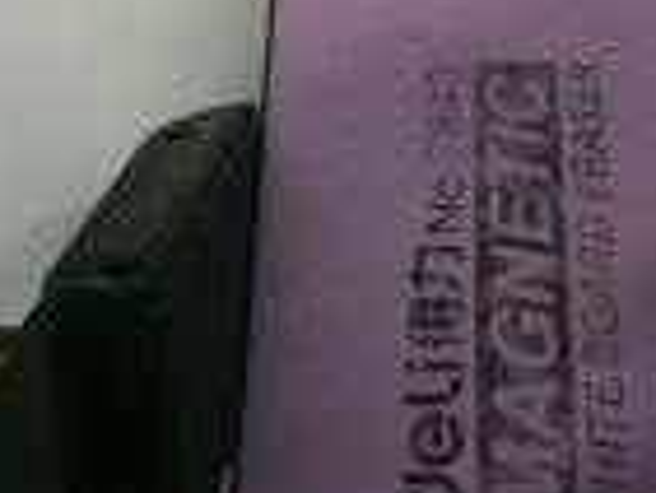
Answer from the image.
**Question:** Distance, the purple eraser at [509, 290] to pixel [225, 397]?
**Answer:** approx. 0.025 meters

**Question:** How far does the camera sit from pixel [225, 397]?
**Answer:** approx. 0.083 meters

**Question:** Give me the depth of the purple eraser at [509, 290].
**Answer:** approx. 0.085 meters

